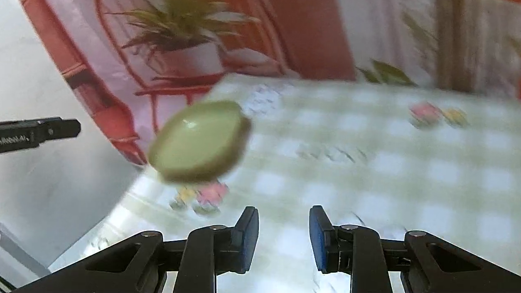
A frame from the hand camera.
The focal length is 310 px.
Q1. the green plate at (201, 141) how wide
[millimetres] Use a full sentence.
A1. The width of the green plate at (201, 141) is 158 millimetres.

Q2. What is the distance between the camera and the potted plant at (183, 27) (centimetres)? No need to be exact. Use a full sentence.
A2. The camera is separated from the potted plant at (183, 27) by 57 centimetres.

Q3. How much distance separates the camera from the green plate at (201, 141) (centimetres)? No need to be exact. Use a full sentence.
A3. From the viewpoint of this photo, the green plate at (201, 141) is 49 centimetres away.

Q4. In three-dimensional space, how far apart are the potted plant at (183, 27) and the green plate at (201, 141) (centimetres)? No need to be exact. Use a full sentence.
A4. Between the potted plant at (183, 27) and the green plate at (201, 141), the distance is 25 centimetres.

